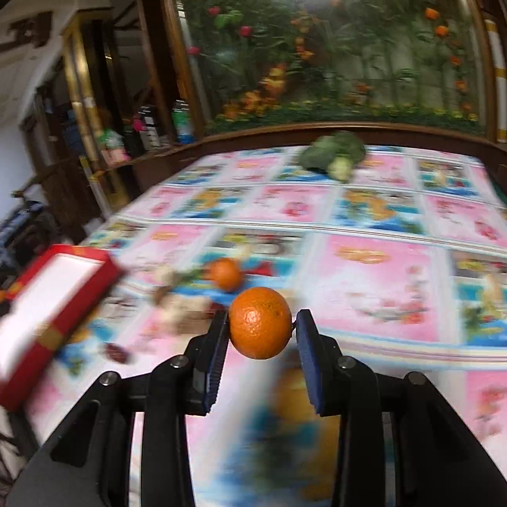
Q1. What distance separates the orange located at [260, 316] from the camera (meters)?
A1. 0.104

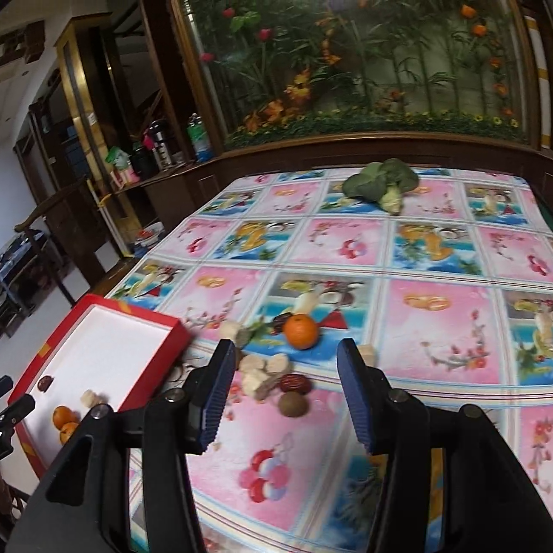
Q2. What distance separates the orange located at [300, 329] from the camera (meters)?
A2. 0.237

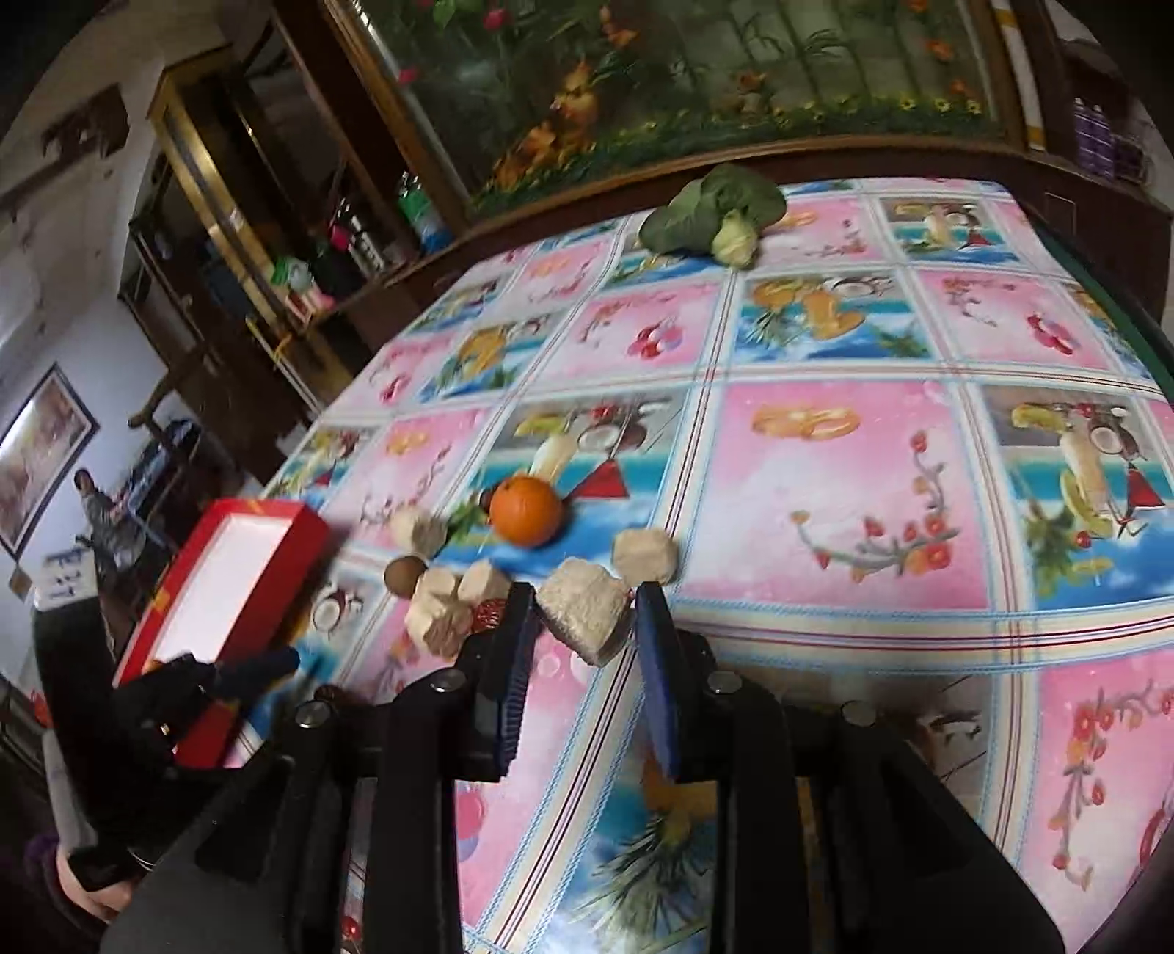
Q3. What distance separates the orange located at [523, 508] from the camera (meters)?
A3. 0.197

